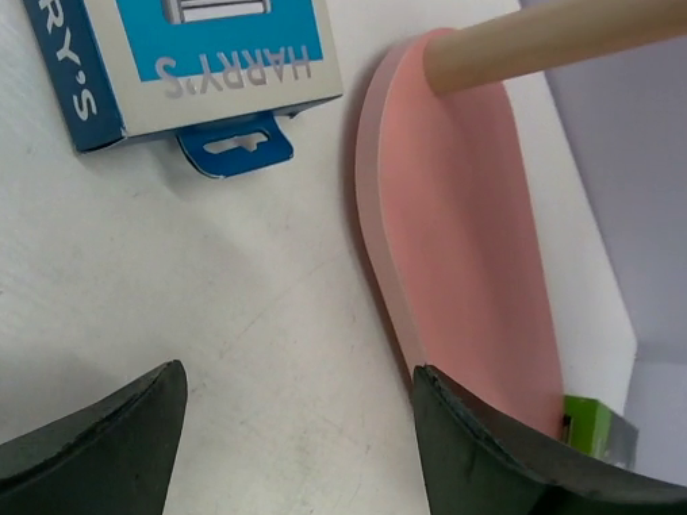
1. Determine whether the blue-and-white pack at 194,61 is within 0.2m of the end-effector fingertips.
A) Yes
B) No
A)
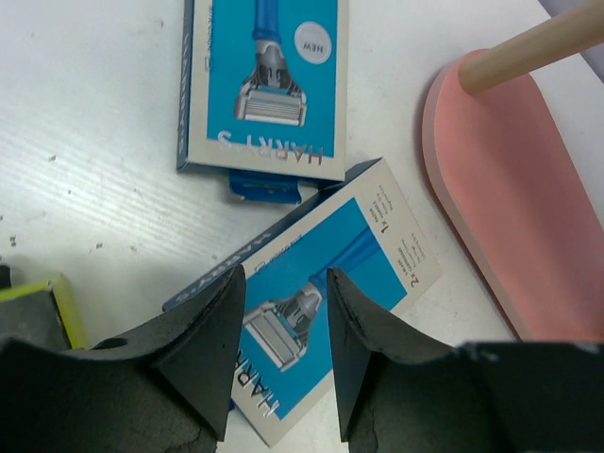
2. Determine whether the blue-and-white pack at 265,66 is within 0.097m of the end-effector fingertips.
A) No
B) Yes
A)
